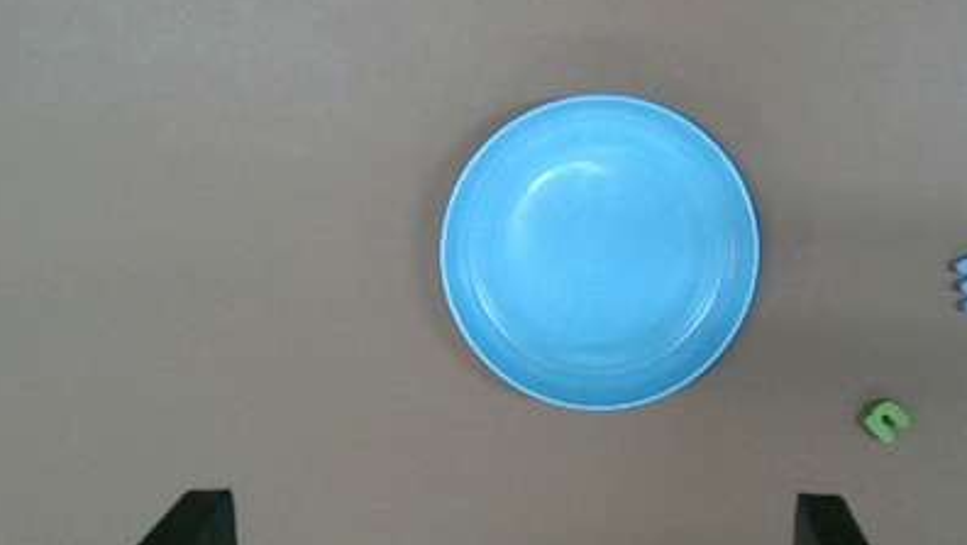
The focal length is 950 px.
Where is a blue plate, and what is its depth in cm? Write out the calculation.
Location: (601, 252)
Endpoints: (443, 252), (758, 252)
Size in pixels = 758 - 443 = 315 px
Actual size: about 19.8 cm
Distance from the camera = focal length * actual size / size in pixels = 950 * 19.8 / 315 = 59.7 cm
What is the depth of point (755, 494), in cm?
63.7
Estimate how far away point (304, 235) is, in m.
0.61
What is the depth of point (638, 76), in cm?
61.1
